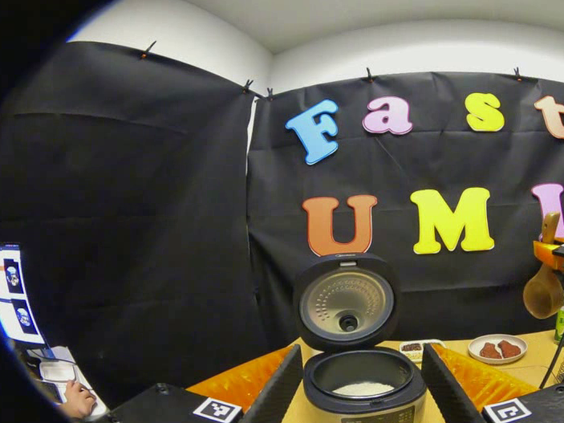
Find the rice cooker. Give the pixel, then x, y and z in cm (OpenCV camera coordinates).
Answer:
(363,391), at (13.4, 42.6, 39.1)

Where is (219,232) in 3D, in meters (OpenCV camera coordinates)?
(-0.276, 0.093, 1.086)

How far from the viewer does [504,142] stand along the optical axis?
0.767m

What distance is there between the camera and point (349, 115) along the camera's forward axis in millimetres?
1129

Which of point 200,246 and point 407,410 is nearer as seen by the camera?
point 407,410

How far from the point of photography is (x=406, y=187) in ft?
3.227

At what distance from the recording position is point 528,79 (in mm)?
686

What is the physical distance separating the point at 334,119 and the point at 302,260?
0.768 meters

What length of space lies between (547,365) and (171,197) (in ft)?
4.618

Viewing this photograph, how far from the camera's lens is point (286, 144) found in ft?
4.079

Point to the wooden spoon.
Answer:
(545, 287)

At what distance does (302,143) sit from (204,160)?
47.4cm

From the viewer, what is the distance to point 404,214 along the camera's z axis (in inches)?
38.28

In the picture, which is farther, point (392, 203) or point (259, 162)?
point (259, 162)

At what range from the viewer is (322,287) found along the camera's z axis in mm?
471

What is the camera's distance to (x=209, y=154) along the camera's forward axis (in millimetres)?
1102

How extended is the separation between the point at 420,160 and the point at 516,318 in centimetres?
90.5

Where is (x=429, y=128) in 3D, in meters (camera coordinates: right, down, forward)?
(0.613, -0.447, 0.944)

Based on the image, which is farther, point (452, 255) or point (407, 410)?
point (452, 255)
